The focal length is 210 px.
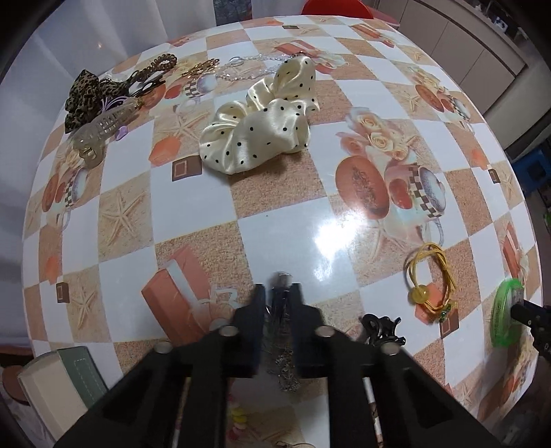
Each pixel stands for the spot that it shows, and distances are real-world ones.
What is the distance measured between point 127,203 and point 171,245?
61mm

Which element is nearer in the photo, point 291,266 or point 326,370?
point 326,370

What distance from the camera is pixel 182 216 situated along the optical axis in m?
0.14

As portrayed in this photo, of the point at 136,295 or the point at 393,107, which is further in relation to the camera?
the point at 393,107

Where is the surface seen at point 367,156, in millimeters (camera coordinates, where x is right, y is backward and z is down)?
(74, -155, -64)

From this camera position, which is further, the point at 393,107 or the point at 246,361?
the point at 393,107

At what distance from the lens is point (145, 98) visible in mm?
176

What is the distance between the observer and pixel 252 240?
0.14 metres

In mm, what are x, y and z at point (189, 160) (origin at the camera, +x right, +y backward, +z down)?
(-70, -152, -59)

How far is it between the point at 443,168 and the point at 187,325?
25.7 centimetres

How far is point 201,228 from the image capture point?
139mm

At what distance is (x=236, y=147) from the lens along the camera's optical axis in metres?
0.13

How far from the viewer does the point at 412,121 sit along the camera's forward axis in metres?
0.17

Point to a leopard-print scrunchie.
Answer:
(86, 93)

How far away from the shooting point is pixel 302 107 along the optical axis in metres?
0.12

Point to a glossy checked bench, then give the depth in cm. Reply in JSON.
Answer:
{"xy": [275, 220], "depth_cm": 14.1}

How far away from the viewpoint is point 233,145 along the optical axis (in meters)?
0.13

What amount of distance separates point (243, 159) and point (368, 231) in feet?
0.32

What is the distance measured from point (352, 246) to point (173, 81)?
0.864 ft
